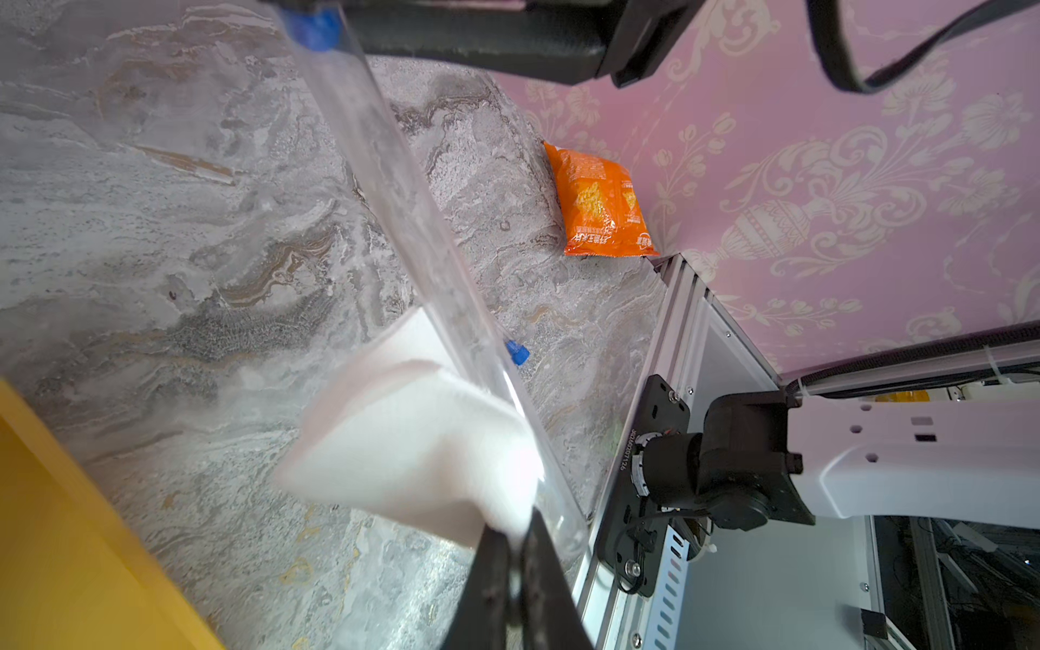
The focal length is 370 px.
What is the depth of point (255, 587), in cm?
19.7
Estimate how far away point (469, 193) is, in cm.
36.2
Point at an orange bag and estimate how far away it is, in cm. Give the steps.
Pixel: (604, 202)
Endpoints: (560, 207), (634, 192)
Size in pixels = sqrt((634 - 560)^2 + (207 - 192)^2) = 76 px
True size ≈ 9.0 cm
Depth = focal length * true size / size in pixels = 370 * 9.0 / 76 = 43.8 cm
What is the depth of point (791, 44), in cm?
36.1
